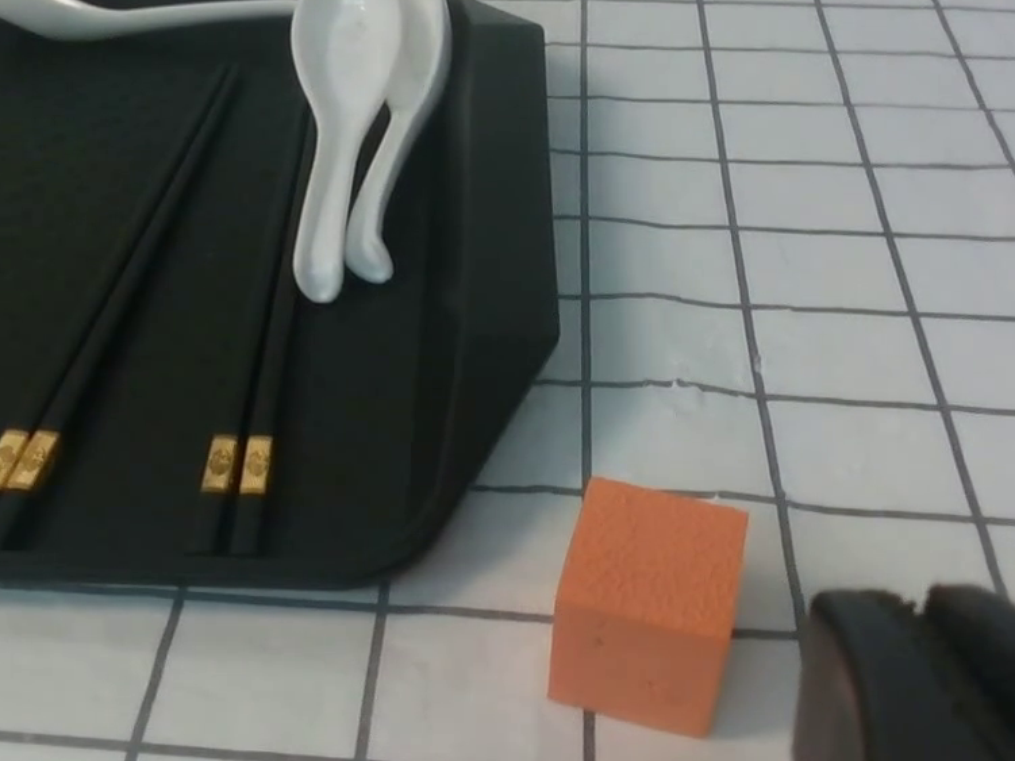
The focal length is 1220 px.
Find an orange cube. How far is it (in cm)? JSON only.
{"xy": [648, 604], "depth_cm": 23.2}
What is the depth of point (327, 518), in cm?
28.9
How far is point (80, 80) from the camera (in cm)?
44.2
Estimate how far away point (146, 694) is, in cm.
25.6
